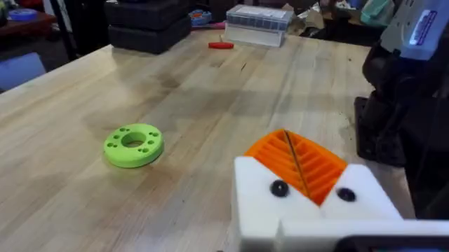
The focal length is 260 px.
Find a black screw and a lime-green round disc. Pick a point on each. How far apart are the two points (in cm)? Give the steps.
Black screw: pixel (281, 192), depth ≈ 10.8 cm
Lime-green round disc: pixel (133, 147), depth ≈ 41.1 cm
Difference in the image plane ≈ 16.8 cm
Depth difference = 41.1 − 10.8 = 30.3 cm
Straight-line distance = √(difference in the image plane² + depth difference²) = √(16.8² + 30.3²) = 34.6 cm
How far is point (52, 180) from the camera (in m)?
0.357
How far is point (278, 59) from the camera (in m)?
0.733
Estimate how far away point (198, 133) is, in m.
0.454
